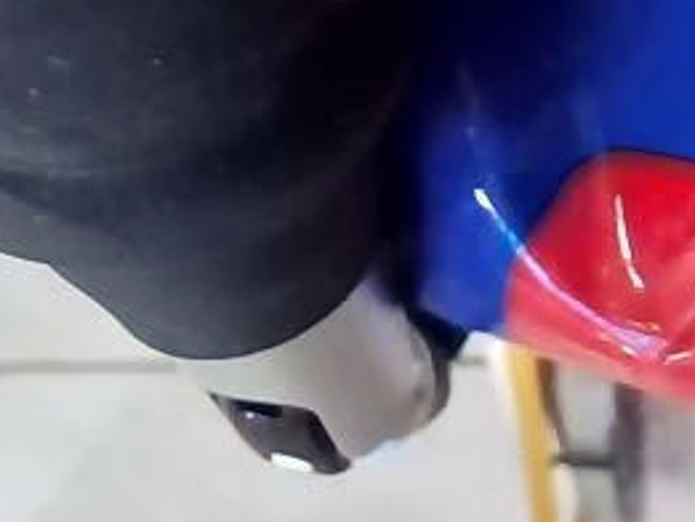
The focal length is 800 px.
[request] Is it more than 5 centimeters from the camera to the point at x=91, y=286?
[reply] Yes
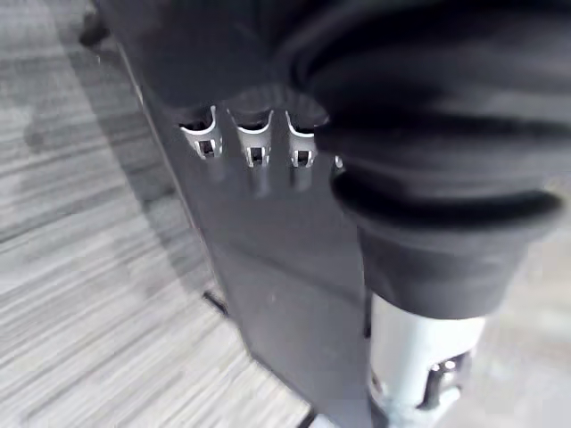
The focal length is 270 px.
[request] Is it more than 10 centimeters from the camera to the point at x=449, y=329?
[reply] No
